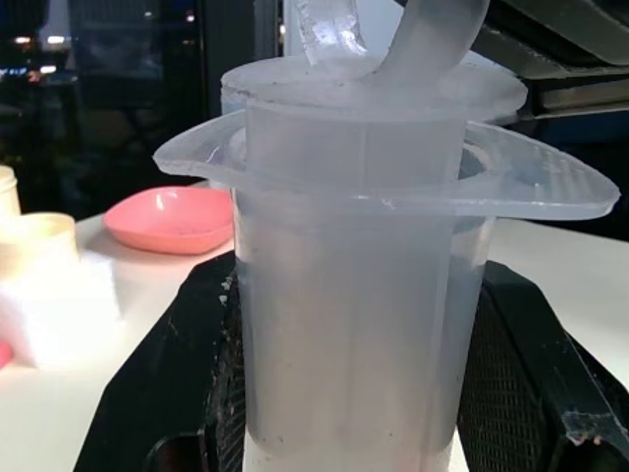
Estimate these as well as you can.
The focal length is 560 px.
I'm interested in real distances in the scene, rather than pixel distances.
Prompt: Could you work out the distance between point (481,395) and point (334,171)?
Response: About 1.5 in apart.

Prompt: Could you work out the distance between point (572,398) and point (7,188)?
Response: About 18.6 in apart.

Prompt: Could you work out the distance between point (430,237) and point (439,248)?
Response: About 0.1 in apart.

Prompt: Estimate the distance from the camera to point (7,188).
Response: Looks like 17.3 in.

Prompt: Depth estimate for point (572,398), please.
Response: 2.5 in, roughly.

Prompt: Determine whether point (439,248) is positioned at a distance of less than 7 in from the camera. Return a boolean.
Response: True

